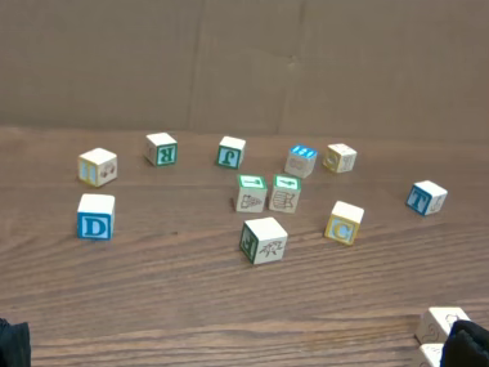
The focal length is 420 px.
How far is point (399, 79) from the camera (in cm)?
68.2
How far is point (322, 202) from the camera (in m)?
0.503
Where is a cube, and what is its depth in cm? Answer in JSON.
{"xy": [426, 198], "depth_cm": 50.2}
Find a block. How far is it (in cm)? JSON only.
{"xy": [263, 244], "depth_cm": 37.3}
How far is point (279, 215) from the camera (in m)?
0.463
